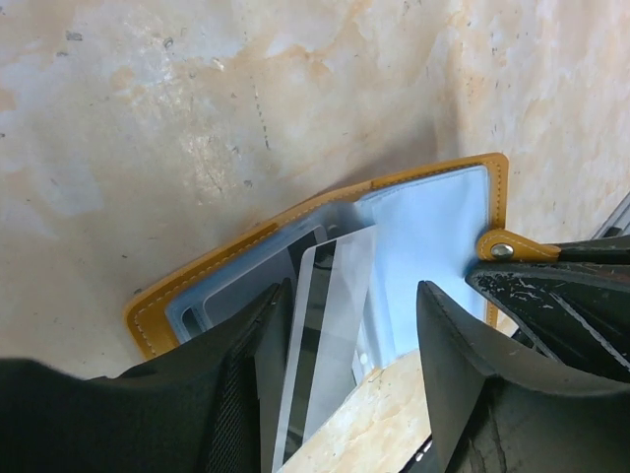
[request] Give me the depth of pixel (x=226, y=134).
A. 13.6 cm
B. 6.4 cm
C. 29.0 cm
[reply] A.
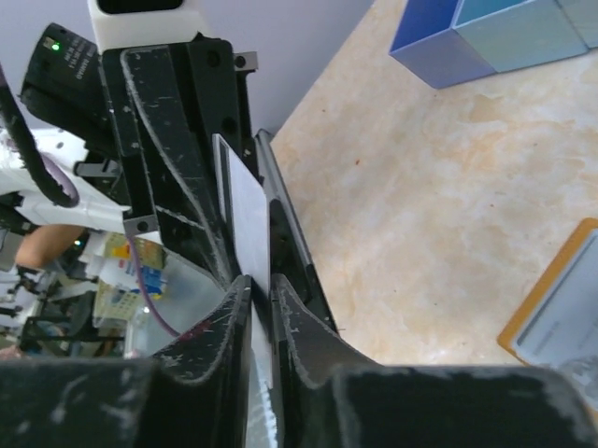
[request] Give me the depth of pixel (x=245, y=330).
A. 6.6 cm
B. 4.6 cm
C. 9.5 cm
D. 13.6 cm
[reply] C.
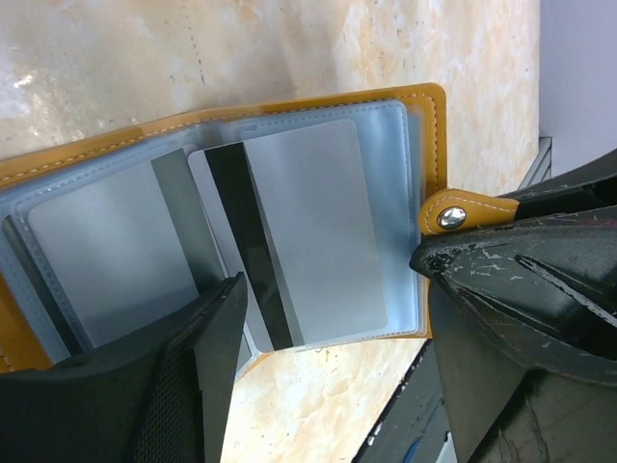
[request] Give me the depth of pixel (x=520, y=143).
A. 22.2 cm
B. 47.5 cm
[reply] B.
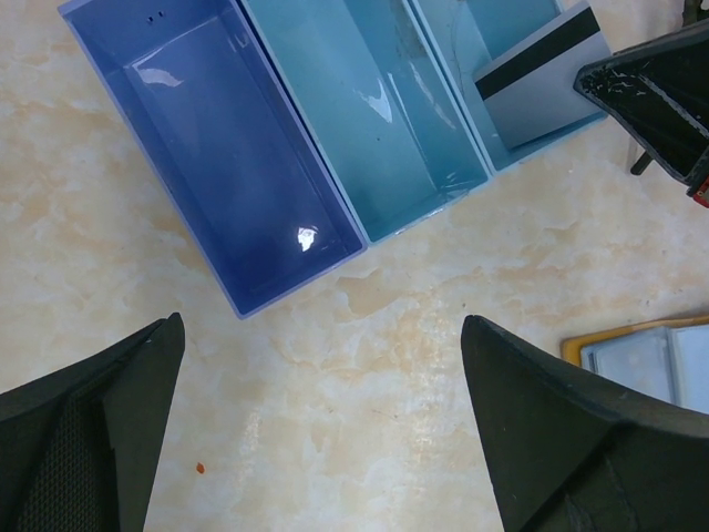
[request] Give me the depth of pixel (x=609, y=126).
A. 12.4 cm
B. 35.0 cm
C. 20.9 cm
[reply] B.
